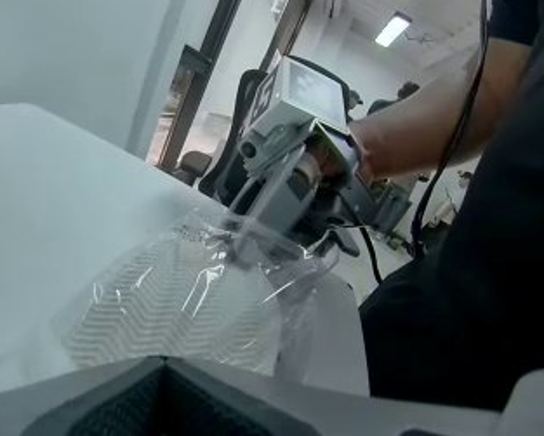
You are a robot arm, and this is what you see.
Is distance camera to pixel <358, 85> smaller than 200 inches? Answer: yep
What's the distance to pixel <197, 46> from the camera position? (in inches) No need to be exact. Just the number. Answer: 60
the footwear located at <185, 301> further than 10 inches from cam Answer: nope
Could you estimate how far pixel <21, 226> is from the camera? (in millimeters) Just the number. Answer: 125
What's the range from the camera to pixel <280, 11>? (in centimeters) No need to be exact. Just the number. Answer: 278
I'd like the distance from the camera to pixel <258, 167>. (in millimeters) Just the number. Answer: 265
